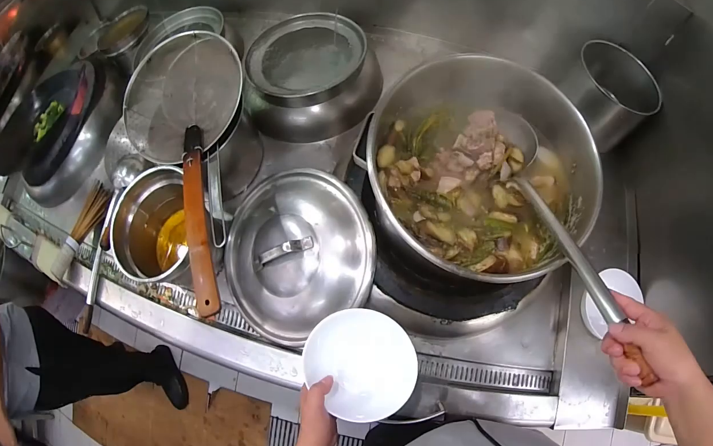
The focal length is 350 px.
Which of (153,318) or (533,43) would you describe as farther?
(533,43)

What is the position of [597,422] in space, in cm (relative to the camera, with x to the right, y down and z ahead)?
(53.8, 48.9, 59.3)

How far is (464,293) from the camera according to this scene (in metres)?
0.663

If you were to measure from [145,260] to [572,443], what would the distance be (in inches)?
73.28

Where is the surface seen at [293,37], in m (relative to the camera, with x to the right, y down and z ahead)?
(-0.198, -0.496, 0.866)

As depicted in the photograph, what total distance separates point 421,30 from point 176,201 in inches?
34.36

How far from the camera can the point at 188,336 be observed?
0.724 m

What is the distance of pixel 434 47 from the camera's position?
1018 millimetres

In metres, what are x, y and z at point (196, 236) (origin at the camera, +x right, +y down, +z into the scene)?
(-0.277, 0.021, 0.560)

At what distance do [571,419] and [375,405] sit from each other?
0.487m

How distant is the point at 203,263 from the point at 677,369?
0.656 m

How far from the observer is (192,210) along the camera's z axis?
1.925 ft

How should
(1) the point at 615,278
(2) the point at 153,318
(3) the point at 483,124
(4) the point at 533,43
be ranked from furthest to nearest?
(4) the point at 533,43 → (2) the point at 153,318 → (1) the point at 615,278 → (3) the point at 483,124

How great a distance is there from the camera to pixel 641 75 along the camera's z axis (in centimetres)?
66.7

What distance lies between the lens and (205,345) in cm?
72.0

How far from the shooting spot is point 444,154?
0.575m

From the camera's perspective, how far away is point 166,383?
1405 millimetres

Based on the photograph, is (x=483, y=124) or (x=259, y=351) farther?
(x=259, y=351)

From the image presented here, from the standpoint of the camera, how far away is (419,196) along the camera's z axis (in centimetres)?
54.1

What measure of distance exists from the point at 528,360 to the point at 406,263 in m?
0.384

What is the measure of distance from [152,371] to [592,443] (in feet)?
7.215

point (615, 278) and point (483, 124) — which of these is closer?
point (483, 124)

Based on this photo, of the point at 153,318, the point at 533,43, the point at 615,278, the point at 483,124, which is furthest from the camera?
the point at 533,43
